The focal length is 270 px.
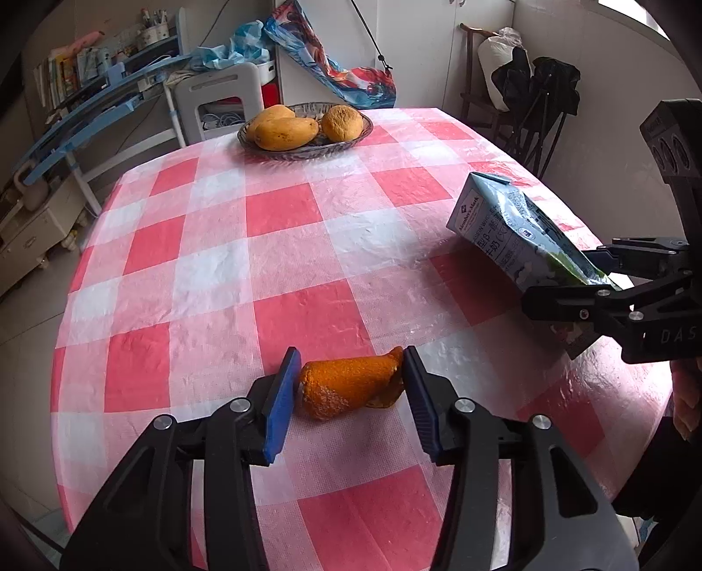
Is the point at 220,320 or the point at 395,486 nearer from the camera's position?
the point at 395,486

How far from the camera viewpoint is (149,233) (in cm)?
18.4

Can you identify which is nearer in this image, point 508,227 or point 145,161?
point 508,227

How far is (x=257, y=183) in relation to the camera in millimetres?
219

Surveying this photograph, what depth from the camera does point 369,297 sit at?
0.15 metres

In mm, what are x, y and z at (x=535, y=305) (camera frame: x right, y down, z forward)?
(98, 10, 116)

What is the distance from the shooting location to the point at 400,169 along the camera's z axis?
0.23 m

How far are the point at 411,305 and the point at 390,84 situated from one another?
115.2 centimetres

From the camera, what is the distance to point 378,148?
258mm

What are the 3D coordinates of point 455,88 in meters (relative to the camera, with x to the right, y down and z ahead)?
(0.537, -0.997, 1.019)

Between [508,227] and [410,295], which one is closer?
[508,227]

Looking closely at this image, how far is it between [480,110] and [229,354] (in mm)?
1502

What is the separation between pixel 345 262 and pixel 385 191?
0.08 meters

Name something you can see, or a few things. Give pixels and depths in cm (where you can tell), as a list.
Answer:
- tabletop (281, 246): 17.4 cm
- dark glass fruit bowl (307, 147)
- blue rack (97, 106)
- white plastic stool (220, 101): 77.3 cm
- carton (513, 233): 12.2 cm

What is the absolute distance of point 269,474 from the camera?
93mm

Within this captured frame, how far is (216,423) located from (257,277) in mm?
104

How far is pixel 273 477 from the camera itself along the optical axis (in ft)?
0.30

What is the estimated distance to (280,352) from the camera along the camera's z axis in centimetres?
13.1
